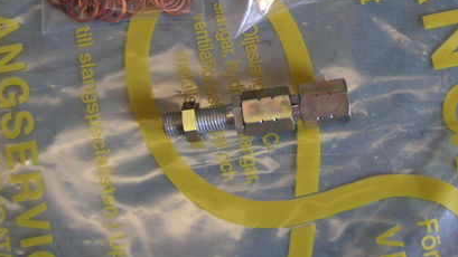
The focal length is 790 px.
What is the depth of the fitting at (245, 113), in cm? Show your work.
Edge pixels: (162, 124), (349, 99)
Real size ≈ 9.2 cm
Size in pixels = √((349 − 162)² + (124 − 99)²) = 189 px
Depth = focal length × real size ÷ size in pixels = 790 × 9.2 ÷ 189 = 38.5 cm
